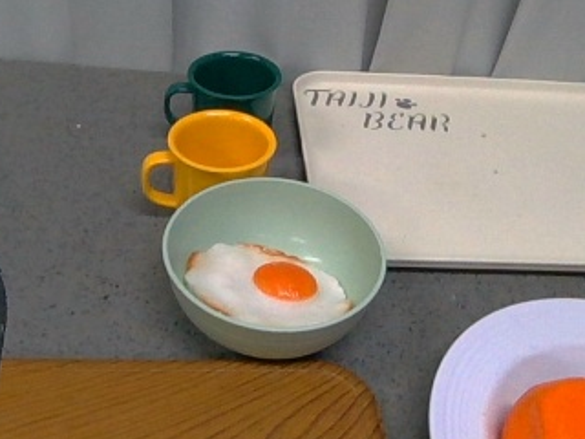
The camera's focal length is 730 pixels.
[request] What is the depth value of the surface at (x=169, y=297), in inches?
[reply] 18.7in
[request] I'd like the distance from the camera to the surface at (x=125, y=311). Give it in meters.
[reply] 0.462m
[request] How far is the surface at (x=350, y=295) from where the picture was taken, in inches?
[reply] 18.4in
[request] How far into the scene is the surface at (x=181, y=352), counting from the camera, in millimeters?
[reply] 443mm
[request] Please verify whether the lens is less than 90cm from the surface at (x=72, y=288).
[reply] Yes
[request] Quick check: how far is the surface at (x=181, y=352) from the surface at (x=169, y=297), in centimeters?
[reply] 4.6cm
